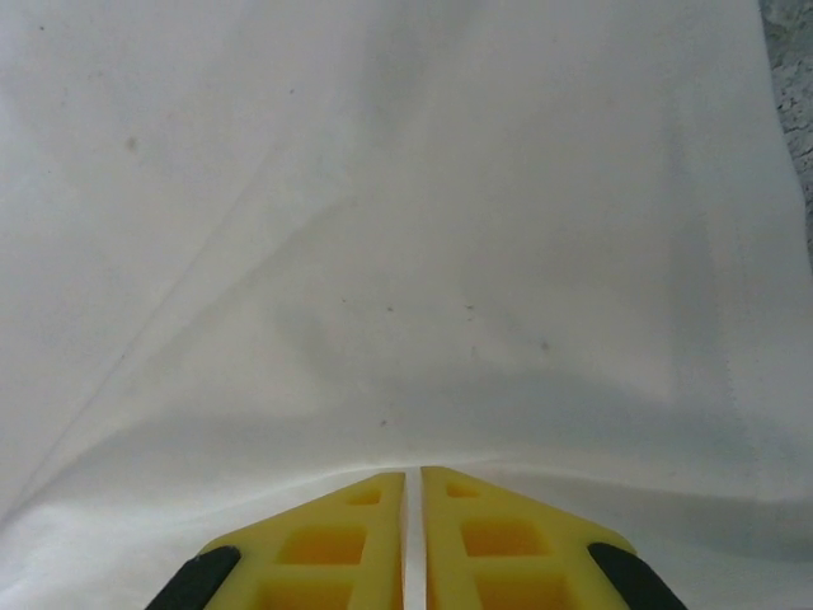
| alignment offset from the gripper's centerline to the fabric located at column 323, row 242 | 2.8 centimeters to the left / 2.2 centimeters up |
